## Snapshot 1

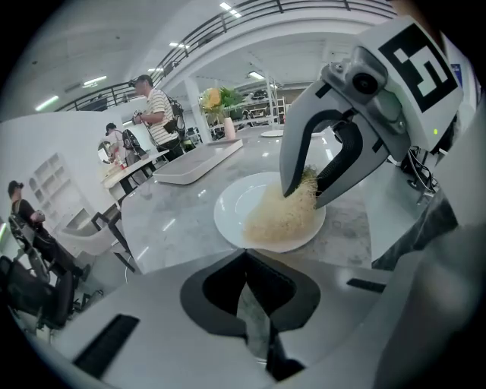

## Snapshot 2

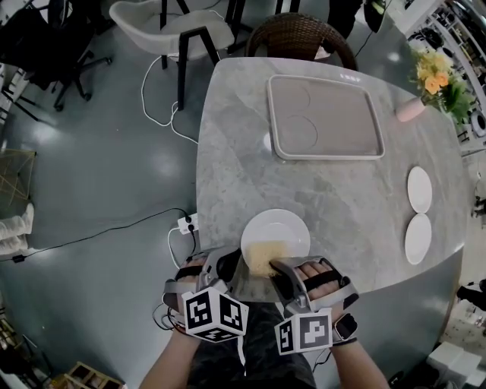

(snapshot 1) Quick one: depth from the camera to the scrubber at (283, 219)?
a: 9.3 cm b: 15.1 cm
a
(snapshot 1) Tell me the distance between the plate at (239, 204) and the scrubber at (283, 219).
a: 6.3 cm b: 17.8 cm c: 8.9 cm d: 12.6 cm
c
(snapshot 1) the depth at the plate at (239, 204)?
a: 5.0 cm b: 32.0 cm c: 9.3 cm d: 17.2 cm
d
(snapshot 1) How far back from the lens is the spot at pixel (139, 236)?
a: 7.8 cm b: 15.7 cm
b
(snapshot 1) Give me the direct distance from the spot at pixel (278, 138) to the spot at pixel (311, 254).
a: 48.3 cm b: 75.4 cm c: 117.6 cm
a
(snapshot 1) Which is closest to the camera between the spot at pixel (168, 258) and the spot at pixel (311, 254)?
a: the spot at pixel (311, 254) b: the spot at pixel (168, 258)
a
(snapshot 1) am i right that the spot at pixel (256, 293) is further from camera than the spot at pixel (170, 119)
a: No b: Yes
a
